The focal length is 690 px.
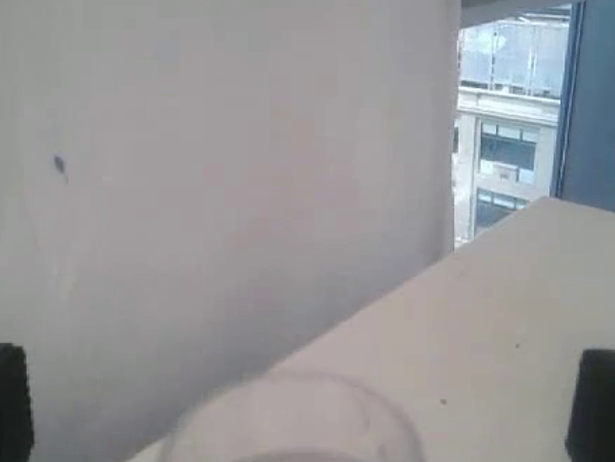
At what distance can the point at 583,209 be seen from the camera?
2.350 feet

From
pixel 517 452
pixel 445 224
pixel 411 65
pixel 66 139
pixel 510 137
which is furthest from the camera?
pixel 510 137

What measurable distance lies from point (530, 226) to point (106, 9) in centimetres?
48.0

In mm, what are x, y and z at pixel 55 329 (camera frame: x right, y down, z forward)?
(-133, 52, 364)

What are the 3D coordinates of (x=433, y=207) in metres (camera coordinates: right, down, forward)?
(0.126, -0.023, 0.687)

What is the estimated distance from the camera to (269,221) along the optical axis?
48.4 centimetres

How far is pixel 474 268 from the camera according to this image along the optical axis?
60.9cm

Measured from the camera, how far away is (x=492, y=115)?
7.433 feet

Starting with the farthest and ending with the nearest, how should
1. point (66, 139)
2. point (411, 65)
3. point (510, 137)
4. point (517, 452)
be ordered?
1. point (510, 137)
2. point (411, 65)
3. point (517, 452)
4. point (66, 139)

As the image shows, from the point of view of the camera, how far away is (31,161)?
32.8 cm

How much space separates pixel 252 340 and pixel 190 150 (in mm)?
162

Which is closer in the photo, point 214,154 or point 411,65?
point 214,154

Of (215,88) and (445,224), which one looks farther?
(445,224)

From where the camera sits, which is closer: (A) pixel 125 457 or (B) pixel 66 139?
(B) pixel 66 139

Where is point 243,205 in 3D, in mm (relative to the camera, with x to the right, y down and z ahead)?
(-43, -17, 459)

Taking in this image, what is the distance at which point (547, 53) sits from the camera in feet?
6.953

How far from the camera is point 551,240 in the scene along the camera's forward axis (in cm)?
65.1

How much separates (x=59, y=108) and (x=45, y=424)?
17.3 centimetres

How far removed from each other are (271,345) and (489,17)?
74.1 centimetres

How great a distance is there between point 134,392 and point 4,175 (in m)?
0.163

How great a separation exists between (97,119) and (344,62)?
8.89 inches

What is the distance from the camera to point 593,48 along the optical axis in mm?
2062

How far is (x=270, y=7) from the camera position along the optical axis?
1.425ft
